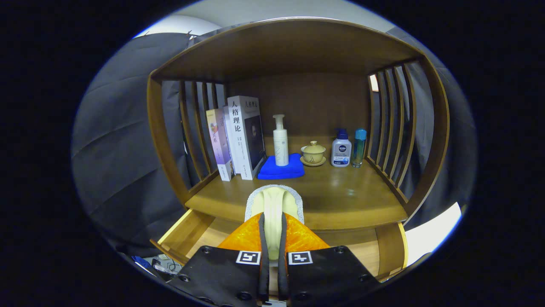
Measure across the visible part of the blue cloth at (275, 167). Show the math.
True span ≈ 12.9 cm
Edge pixels: (260, 169), (303, 164)
Span in pixels = √((303 − 260)² + (169 − 164)²) = 43 px
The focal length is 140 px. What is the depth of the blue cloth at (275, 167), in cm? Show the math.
Depth = focal length × true span ÷ span in pixels = 140 × 12.9 ÷ 43 = 42.0 cm
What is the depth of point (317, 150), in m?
0.421
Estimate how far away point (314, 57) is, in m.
0.246
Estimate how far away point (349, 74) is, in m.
0.350
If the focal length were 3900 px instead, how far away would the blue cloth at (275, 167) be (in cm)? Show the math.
Depth = focal length × true span ÷ span in pixels = 3900 × 12.9 ÷ 43 = 1170.0 cm
